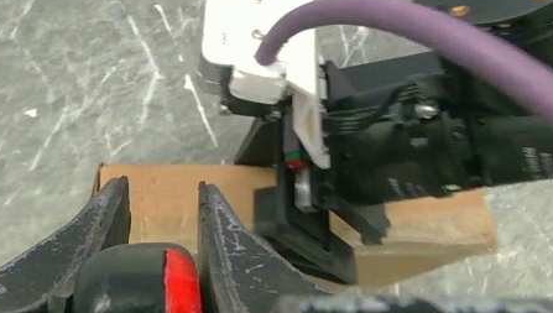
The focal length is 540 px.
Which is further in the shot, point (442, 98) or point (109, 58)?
point (109, 58)

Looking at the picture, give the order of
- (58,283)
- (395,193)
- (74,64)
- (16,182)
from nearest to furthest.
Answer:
1. (58,283)
2. (395,193)
3. (16,182)
4. (74,64)

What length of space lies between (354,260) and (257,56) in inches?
5.69

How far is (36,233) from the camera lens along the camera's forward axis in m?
0.496

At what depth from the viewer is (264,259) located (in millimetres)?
90

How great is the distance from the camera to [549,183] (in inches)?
24.77

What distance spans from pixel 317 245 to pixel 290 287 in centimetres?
17.3

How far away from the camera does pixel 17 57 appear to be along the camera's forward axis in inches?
22.71

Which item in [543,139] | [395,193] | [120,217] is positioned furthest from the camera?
[395,193]

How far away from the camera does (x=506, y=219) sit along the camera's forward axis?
599 millimetres

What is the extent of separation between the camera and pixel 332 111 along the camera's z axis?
25.9 cm

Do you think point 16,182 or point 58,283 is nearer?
point 58,283

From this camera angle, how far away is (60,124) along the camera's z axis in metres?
0.551

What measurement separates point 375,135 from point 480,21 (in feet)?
0.286

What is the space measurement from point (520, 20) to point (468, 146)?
8.0 cm

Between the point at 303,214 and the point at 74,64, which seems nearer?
the point at 303,214

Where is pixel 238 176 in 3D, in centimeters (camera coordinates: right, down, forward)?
(-2.6, 1.3, 34.7)

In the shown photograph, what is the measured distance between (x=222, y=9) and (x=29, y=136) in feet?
1.340

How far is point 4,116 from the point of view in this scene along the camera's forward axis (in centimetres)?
54.2

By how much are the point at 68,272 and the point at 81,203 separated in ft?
1.537

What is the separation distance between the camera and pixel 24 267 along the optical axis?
79 mm

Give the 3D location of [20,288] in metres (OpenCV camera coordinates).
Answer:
(-0.036, 0.019, 0.072)

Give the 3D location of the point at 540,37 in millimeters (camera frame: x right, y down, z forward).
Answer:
(78, -36, 173)
